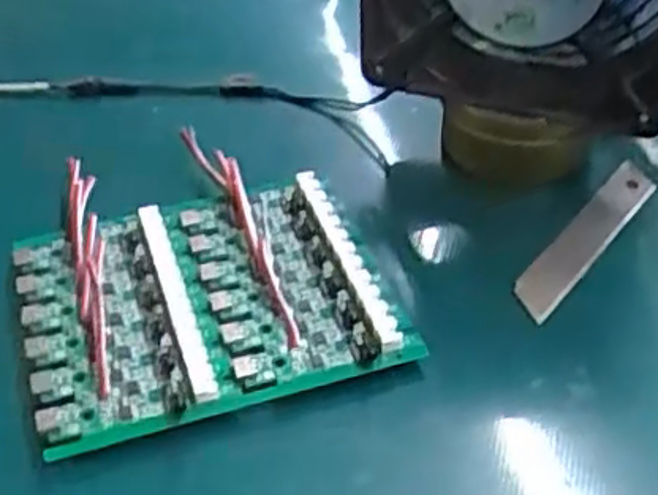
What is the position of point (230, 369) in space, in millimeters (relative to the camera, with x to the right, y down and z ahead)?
(-32, 39, 312)

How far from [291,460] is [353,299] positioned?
61mm

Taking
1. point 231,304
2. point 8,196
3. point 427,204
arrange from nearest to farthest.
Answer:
point 231,304
point 427,204
point 8,196

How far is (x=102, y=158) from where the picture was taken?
1.531ft

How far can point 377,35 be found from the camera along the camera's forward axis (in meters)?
0.375

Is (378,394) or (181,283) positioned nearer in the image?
(378,394)

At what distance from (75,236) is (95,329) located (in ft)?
0.165

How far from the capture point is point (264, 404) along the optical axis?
1.011 feet

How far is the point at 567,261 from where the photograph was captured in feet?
1.160

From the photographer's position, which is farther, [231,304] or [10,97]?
[10,97]

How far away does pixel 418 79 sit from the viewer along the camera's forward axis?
1.249 ft

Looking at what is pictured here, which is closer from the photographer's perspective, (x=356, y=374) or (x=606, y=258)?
(x=356, y=374)

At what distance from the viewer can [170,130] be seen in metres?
0.453

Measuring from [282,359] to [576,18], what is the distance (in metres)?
0.157

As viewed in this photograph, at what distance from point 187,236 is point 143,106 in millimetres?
107

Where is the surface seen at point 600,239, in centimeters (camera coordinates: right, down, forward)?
(10.2, -0.3, 36.1)

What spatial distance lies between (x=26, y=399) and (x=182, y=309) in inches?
2.32

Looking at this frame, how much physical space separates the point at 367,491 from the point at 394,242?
0.147 m

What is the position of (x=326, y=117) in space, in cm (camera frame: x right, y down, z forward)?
(-0.1, -5.9, 44.0)

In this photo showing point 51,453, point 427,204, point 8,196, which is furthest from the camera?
point 8,196

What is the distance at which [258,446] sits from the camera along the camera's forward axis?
0.982 ft

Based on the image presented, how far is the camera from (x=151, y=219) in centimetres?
36.0

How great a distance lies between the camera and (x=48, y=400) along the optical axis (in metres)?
0.306
